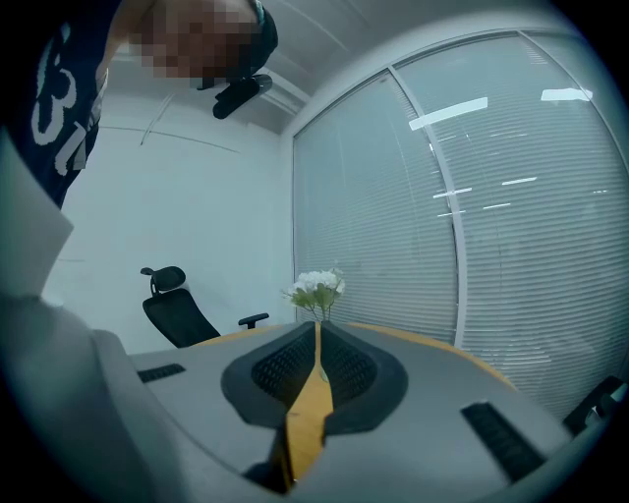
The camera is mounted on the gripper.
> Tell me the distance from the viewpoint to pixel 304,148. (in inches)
approx. 46.9 in
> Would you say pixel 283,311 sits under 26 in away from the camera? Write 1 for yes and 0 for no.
0
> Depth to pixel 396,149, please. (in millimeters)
approx. 629 mm
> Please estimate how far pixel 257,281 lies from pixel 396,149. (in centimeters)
approx. 135.2 cm
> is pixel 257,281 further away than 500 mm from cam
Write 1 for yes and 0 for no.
1
